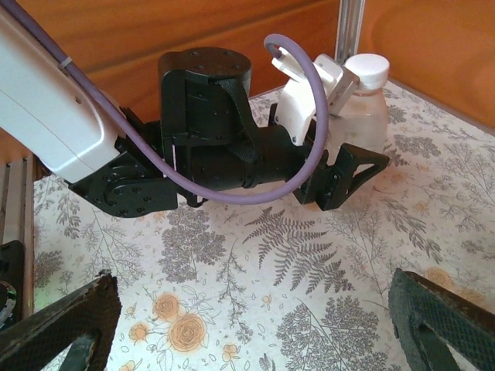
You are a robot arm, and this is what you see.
**Tearing strips off a print of this image starting at its top, which of the white cap @ (370,67) or the labelled bottle @ (360,125) is torn away first?**
The white cap

**With pixel rows counted downward from the top edge, which has the smaller row number, the white cap @ (370,67) or the labelled bottle @ (360,125)?**
The white cap

